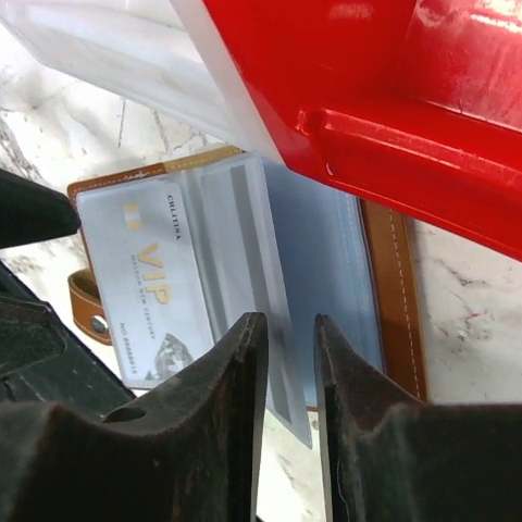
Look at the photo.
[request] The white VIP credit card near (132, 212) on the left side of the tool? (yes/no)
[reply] yes
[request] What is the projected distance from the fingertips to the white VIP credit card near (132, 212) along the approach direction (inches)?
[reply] 2.4 inches
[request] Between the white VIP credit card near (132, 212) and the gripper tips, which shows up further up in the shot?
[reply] the white VIP credit card near (132, 212)
